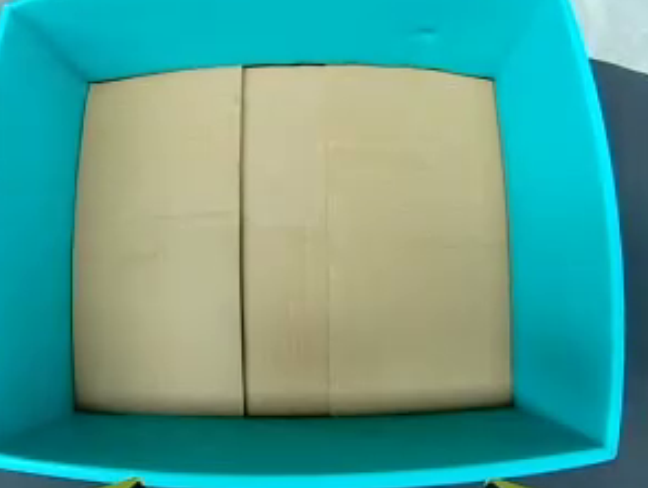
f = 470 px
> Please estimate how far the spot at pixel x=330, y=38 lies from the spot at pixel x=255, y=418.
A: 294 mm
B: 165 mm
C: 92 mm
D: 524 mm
A
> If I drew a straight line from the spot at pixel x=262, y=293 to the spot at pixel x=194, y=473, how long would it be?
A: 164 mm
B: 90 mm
A
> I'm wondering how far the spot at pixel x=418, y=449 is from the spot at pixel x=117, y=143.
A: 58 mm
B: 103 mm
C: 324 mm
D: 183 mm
C
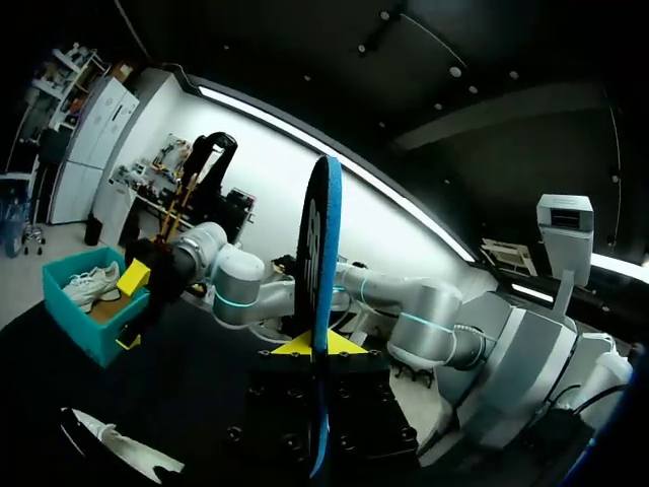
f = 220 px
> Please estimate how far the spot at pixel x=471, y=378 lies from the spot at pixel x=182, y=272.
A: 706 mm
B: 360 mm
A
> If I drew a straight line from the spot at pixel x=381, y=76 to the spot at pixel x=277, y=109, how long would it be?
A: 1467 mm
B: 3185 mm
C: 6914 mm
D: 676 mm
A
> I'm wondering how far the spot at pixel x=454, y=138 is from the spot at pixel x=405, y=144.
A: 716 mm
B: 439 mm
A
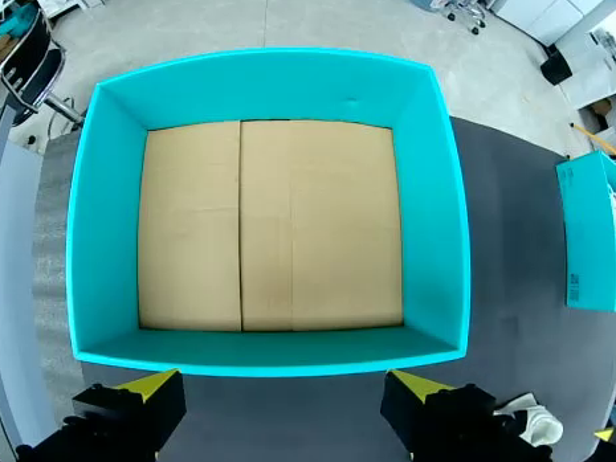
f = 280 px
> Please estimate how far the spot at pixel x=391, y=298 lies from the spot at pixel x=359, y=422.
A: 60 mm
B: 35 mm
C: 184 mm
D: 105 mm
C
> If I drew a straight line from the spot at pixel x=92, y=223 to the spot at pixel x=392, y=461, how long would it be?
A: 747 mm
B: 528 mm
B
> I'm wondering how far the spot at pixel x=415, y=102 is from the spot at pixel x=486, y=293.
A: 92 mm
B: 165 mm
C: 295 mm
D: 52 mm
C
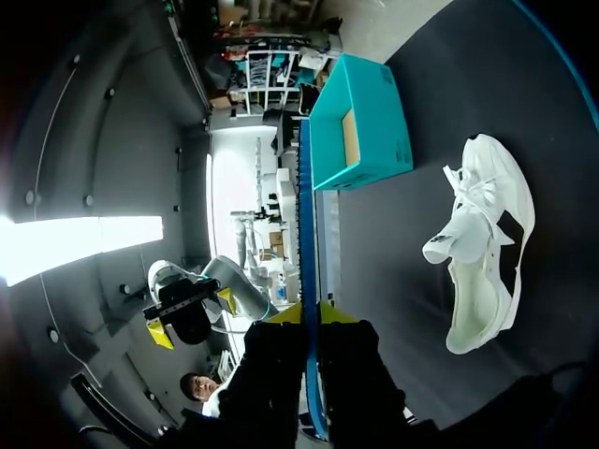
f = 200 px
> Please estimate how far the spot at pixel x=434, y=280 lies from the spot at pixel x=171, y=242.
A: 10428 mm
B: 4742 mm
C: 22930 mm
B
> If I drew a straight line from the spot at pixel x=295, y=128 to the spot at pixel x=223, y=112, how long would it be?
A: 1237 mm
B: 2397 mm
B
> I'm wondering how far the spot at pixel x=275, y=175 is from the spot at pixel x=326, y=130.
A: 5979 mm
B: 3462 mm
B
